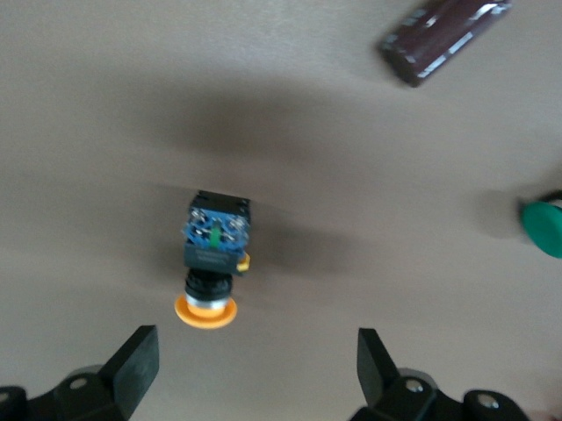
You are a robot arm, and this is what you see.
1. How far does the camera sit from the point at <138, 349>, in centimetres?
Estimated at 12.9 centimetres.
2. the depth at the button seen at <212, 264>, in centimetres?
Looks like 19.8 centimetres.
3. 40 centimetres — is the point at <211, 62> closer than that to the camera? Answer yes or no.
Yes.
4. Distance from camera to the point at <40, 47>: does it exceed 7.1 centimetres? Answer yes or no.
Yes.
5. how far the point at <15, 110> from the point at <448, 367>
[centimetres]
It's about 35.1 centimetres.
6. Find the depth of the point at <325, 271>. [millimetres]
Close to 236 millimetres.
